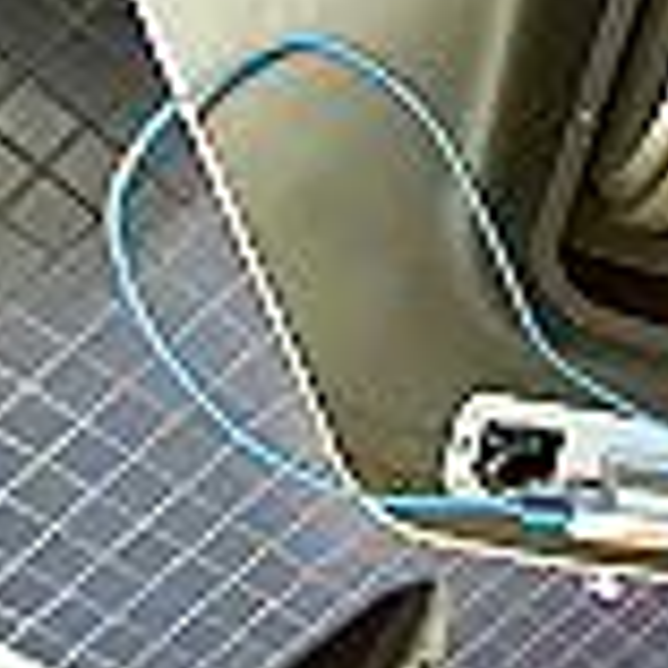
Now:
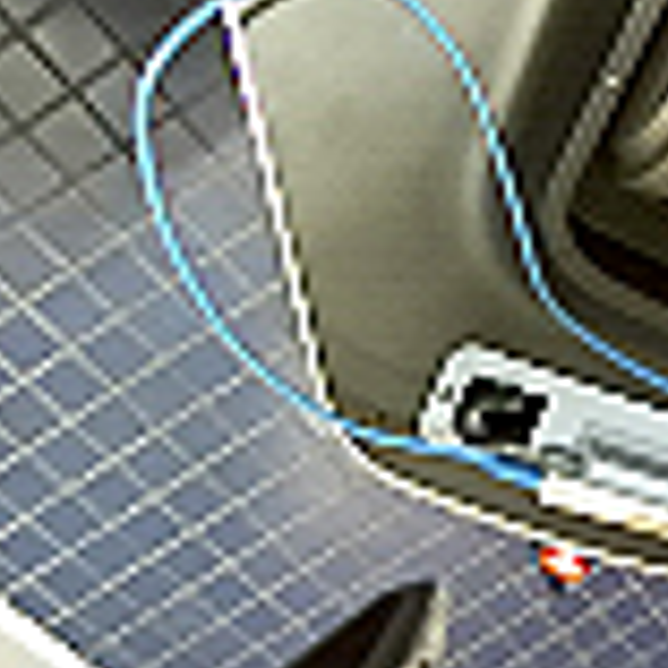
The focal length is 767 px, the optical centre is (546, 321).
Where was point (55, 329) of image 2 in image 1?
[64, 405]
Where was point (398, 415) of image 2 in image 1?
[416, 473]
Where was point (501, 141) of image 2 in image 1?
[479, 193]
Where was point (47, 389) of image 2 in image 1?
[67, 465]
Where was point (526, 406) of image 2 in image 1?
[544, 446]
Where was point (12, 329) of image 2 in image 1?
[21, 412]
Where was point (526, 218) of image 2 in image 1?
[516, 274]
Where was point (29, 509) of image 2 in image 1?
[72, 580]
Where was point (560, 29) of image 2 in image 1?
[525, 69]
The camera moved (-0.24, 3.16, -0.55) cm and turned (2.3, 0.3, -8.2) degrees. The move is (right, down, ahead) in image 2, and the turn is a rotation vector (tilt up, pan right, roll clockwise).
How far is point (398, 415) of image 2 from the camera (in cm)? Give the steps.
In image 1: (416, 473)
Lens distortion: small
Corrected for the turn = (416, 473) rotated by (-2.3, -0.3, 8.2) degrees = (388, 485)
Parallax in y = 485 - 415 = 70 px
Pixels from centre = 485 - 321 = 164 px
Depth = (focal length × move down - pixels from centre × move ahead) / parallax = (767 × 3.16 - 164 × (-0.55)) / 70 = (2423.72 - (-90.2)) / 70 = 2513.92 / 70 = 35.9 cm
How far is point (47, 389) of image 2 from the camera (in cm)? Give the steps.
In image 1: (67, 465)
Lens distortion: small
Corrected for the turn = (67, 465) rotated by (-2.3, -0.3, 8.2) degrees = (40, 426)
Parallax in y = 426 - 389 = 37 px
Pixels from centre = 426 - 321 = 105 px
Depth = (focal length × move down - pixels from centre × move ahead) / parallax = (767 × 3.16 - 105 × (-0.55)) / 37 = (2423.72 - (-57.75)) / 37 = 2481.47 / 37 = 67.1 cm
